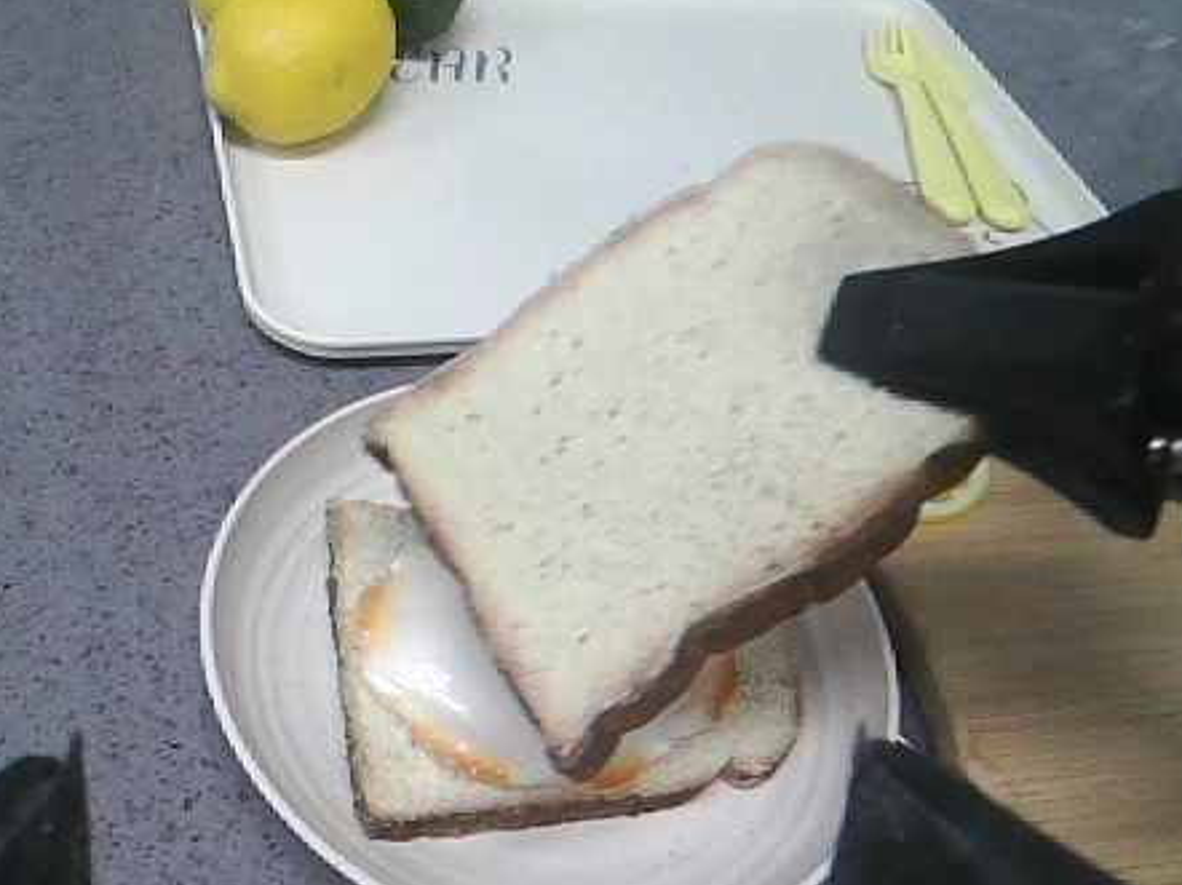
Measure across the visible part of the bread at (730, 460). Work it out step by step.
True span ≈ 9.9 cm
Edge pixels: (583, 257), (828, 594)
Span in pixels = √((828 - 583)² + (594 - 257)²) = 417 px
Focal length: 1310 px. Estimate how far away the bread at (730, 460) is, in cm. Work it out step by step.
Distance = focal length × true span / span in pixels = 1310 × 9.9 / 417 = 31.1 cm
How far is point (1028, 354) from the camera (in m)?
0.261
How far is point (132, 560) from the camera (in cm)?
39.8
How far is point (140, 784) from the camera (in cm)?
35.0
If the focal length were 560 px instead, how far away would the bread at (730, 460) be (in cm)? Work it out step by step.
Distance = focal length × true span / span in pixels = 560 × 9.9 / 417 = 13.3 cm
